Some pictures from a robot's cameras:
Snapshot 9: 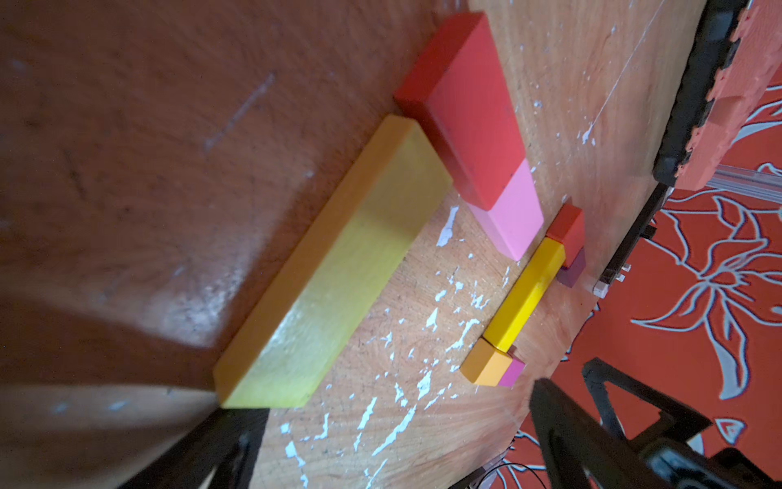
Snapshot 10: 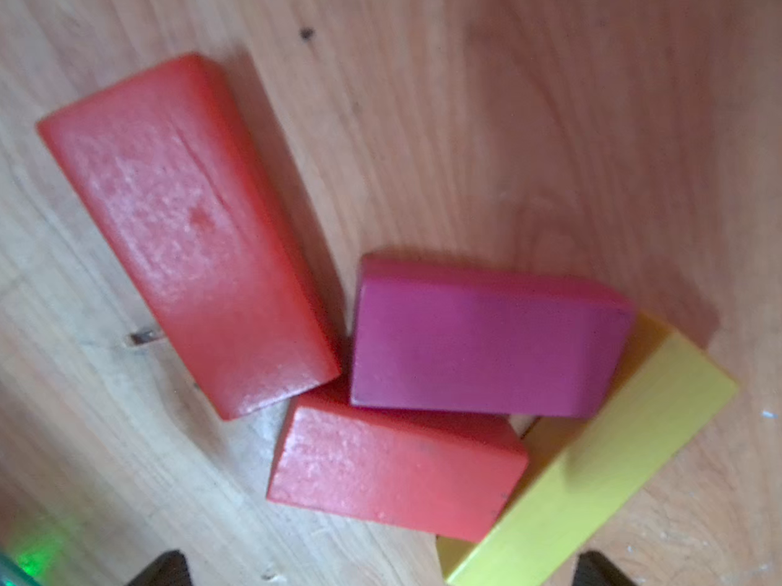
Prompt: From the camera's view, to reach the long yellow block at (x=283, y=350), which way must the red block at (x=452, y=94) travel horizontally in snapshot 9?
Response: left

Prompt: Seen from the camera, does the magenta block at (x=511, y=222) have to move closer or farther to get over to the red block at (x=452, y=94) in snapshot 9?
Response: closer

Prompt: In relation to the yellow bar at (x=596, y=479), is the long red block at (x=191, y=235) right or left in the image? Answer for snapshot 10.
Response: left

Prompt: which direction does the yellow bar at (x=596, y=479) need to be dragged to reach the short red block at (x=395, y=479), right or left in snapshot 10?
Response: left

